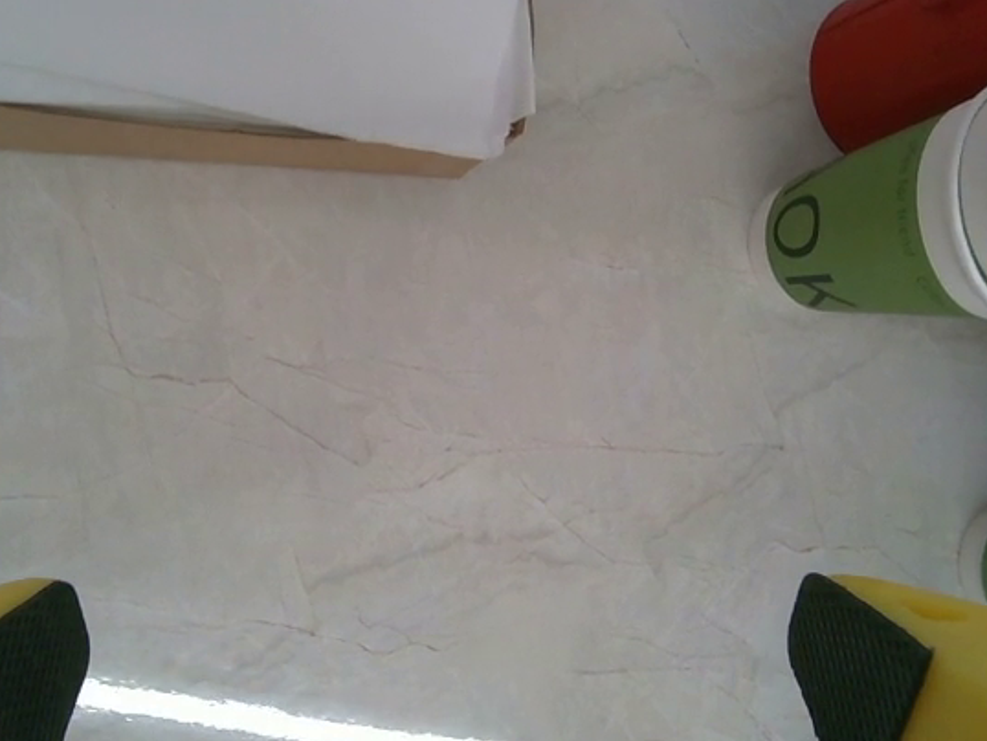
Measured left/right from the fingertips, the red handled container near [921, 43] sits 8.2 inches right.
The image puts the red handled container at a depth of 12.0 inches.
To line up on the red handled container, the camera view shows the gripper should go up.
